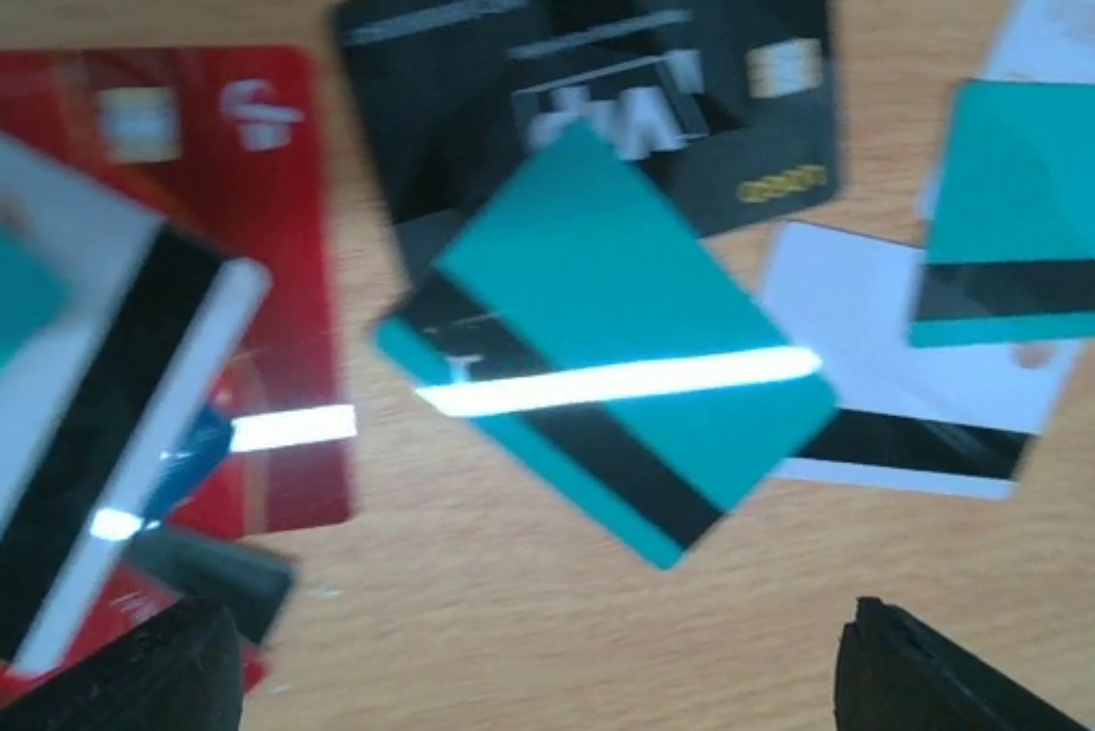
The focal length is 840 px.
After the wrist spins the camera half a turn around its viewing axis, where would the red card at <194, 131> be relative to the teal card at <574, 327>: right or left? right
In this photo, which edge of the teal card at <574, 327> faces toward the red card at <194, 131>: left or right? left
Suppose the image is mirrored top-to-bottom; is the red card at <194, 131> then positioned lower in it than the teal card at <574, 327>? yes
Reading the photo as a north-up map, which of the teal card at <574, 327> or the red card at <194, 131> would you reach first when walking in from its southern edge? the teal card
